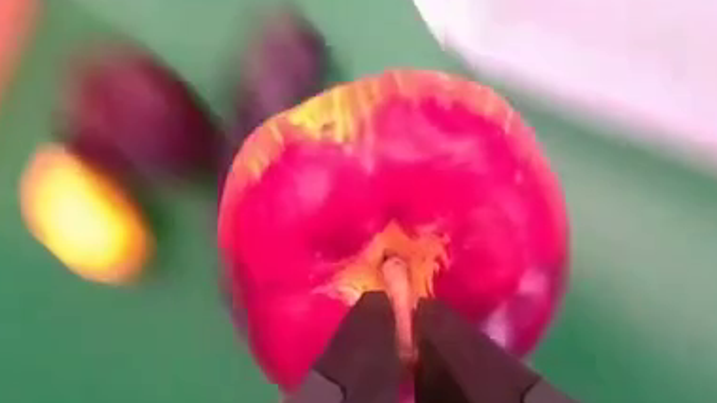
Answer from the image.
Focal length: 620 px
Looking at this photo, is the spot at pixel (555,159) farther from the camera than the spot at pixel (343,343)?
yes
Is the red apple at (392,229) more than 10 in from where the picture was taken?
no
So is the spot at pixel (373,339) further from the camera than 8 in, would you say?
no
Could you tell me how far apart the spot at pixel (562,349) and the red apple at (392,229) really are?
7.1 in
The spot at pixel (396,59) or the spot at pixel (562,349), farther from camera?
the spot at pixel (396,59)
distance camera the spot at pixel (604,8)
11.3 in
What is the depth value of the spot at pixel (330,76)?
12.2 in
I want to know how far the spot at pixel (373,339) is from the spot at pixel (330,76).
9.4 in
